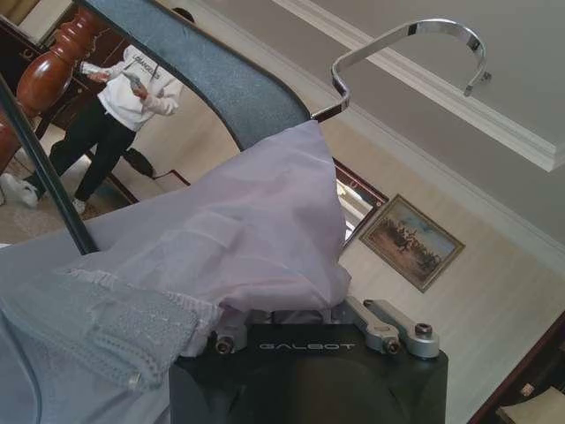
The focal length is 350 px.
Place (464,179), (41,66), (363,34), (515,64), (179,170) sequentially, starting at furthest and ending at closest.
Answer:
(179,170) > (464,179) > (363,34) > (515,64) > (41,66)

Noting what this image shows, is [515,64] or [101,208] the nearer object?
[515,64]

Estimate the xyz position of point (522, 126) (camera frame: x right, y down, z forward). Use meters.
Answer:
(1.721, -0.623, 2.416)

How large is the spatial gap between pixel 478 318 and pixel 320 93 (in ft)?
9.313

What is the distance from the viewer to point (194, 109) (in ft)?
14.099

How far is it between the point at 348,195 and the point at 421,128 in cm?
95.1

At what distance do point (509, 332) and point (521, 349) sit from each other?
16.1cm

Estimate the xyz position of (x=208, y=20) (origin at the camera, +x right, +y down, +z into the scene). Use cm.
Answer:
(-90.9, -253.1, 446.7)

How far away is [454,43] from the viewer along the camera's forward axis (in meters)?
2.178

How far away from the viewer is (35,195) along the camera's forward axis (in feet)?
8.239

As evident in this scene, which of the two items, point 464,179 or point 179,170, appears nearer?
point 464,179

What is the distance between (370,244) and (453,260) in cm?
79.9

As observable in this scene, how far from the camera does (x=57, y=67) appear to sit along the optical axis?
788 millimetres

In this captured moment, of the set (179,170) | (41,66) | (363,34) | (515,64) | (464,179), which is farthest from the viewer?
(179,170)

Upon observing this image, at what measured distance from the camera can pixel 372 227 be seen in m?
3.557

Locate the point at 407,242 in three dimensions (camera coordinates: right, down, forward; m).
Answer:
(1.293, 0.278, 3.460)

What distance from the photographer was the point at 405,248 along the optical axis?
11.325ft

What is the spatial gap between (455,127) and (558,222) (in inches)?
47.56

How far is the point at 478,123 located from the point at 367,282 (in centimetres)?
175.8

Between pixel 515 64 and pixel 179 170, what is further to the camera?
pixel 179 170

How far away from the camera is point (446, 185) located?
3484mm

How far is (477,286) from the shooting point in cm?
326.1

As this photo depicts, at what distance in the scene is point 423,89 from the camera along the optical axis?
266.5 cm
